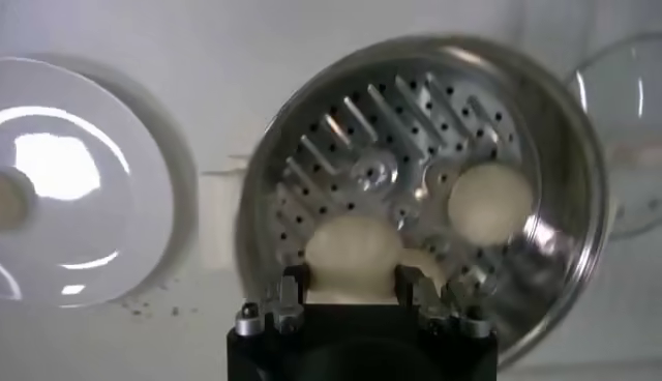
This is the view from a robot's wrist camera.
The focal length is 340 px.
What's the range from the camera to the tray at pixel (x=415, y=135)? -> 31.7 cm
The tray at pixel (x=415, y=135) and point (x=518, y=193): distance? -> 10.4 cm
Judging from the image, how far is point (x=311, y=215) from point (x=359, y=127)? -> 9.5 cm
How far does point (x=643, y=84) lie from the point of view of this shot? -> 47.0 cm
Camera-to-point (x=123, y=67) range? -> 40.6 cm
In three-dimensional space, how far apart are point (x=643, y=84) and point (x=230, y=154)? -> 57.9 cm
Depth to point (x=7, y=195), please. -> 43.0 cm
